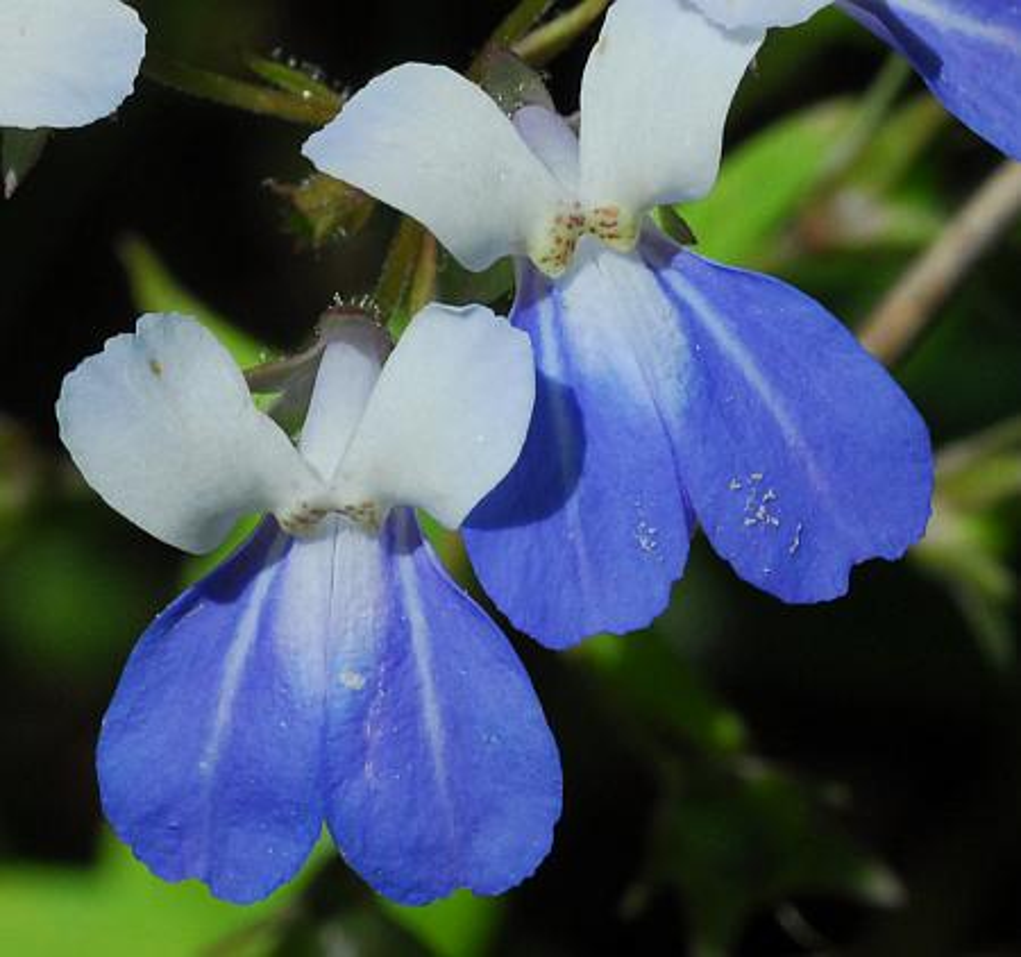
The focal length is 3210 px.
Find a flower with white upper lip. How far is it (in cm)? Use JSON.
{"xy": [321, 611], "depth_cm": 8.8}
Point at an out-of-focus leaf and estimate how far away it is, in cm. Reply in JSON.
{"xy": [765, 184], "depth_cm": 12.2}
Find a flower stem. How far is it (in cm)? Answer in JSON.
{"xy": [239, 91], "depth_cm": 9.1}
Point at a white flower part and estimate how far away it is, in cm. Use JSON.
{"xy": [180, 436], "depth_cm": 8.4}
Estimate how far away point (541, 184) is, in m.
0.08
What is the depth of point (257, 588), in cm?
8.8
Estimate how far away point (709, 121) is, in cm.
8.4
